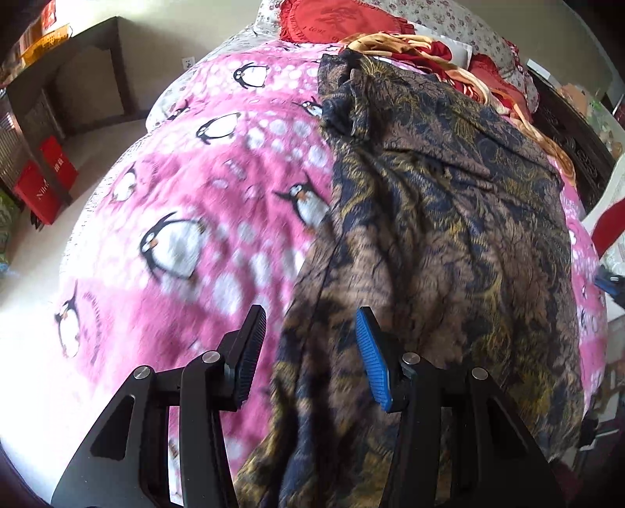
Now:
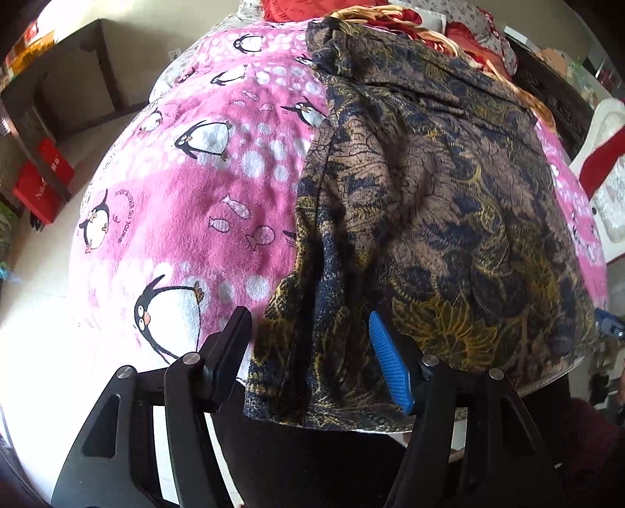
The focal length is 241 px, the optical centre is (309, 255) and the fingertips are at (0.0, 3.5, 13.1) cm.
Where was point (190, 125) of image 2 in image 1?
[159, 214]
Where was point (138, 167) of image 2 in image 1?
[103, 265]
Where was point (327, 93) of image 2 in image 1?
[335, 170]
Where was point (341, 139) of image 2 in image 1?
[342, 262]
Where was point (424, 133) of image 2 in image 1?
[446, 227]
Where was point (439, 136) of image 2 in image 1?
[463, 233]
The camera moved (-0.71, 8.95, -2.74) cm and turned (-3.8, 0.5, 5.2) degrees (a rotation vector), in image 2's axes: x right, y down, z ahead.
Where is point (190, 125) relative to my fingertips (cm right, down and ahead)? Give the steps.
In image 1: (159, 214)
Lens distortion: too large to triangulate
Depth by eye ≈ 17.9 cm
Right of the camera ≈ -11.0 cm
Down from the camera ≈ -12.0 cm
From the fingertips = (right, down, depth) - fingertips = (-11.0, -12.0, 17.9) - (0.0, 3.5, 13.1) = (-11.0, -15.5, 4.8) cm
Between the fingers? no
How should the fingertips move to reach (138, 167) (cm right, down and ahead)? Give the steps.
In image 1: (103, 265)
Lens distortion: too large to triangulate
Depth by eye ≈ 15.9 cm
Right of the camera ≈ -14.8 cm
Down from the camera ≈ -7.6 cm
From the fingertips = (right, down, depth) - fingertips = (-14.8, -7.6, 15.9) - (0.0, 3.5, 13.1) = (-14.8, -11.1, 2.8) cm
Between the fingers? no
